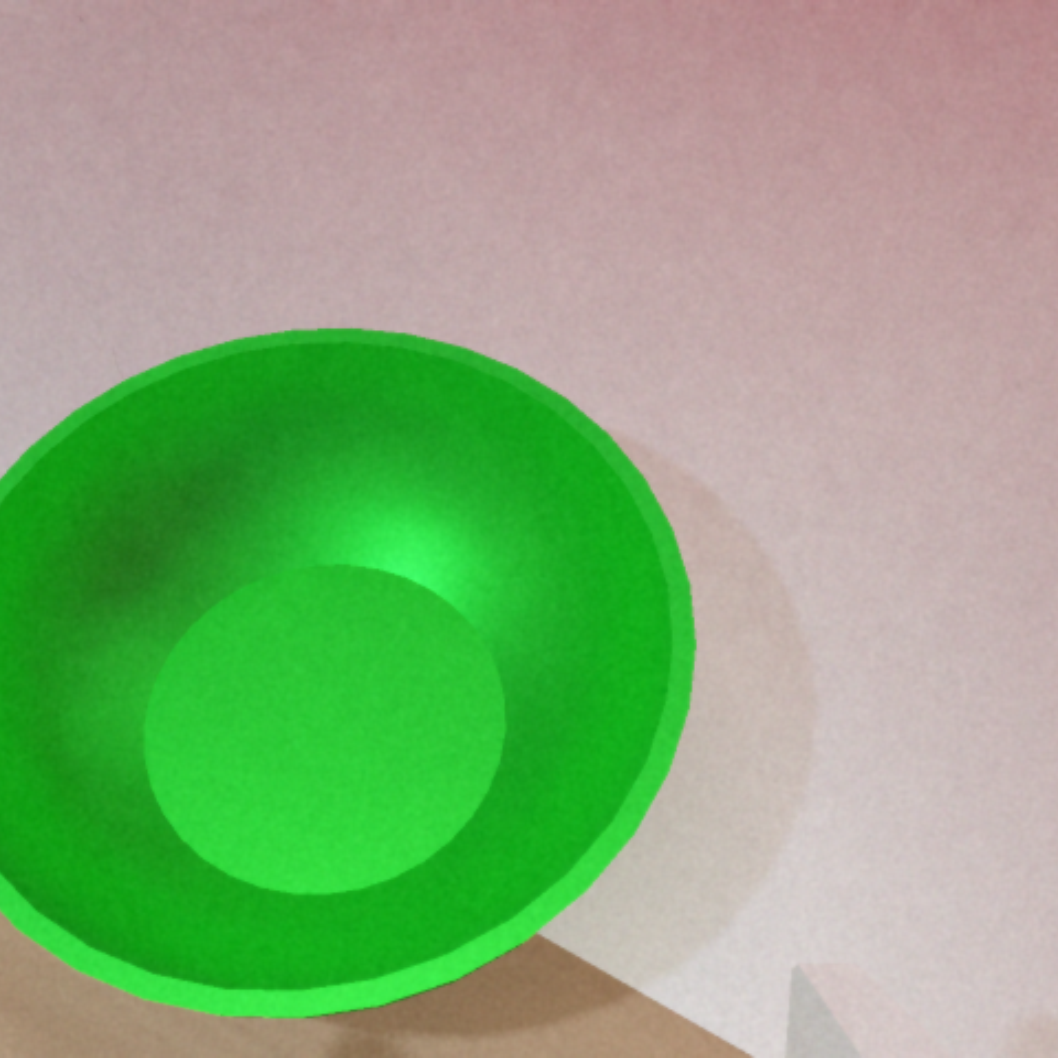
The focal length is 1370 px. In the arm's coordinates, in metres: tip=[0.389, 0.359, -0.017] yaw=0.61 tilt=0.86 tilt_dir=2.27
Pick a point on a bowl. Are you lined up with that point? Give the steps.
Bowl: pixel (303, 673)
Spot straight below the gripper: below the image
Gap right in the image ≈ -0.013 m
Gap up in the image ≈ 0.070 m
Image right, in the arm's axes = (cos(yaw), sin(yaw)) = (cos(0.61), sin(0.61)) = (0.820, 0.573)
Image up, in the arm's axes = (-sin(yaw), cos(yaw)) = (-0.573, 0.820)
Move = gap right × image right + gap up × image up = -0.013 × (0.820, 0.573) + 0.070 × (-0.573, 0.820) = (-0.051, 0.050) m
Goal = tip + move = (0.389, 0.359) + (-0.051, 0.050) = (0.338, 0.409) m
Distance to move = √((-0.051)² + 0.050²) = 0.071 m
Lined up (within 0.02 m)? 0.071 ≥ 0.02, so no
